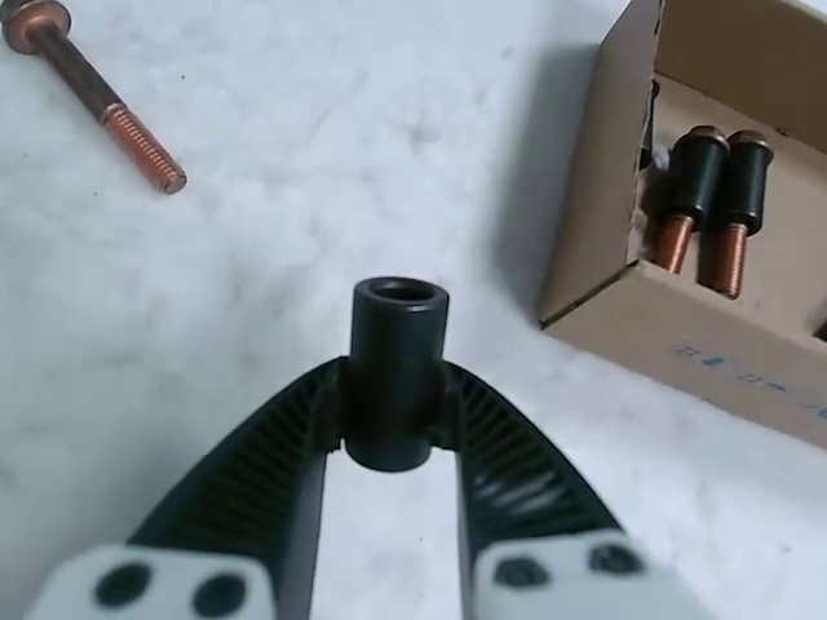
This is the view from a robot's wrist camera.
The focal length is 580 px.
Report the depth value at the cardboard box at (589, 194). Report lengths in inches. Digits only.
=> 7.7
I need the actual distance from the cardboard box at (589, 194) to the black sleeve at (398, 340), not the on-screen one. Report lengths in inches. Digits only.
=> 4.3
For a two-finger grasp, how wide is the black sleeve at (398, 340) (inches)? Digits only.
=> 0.8
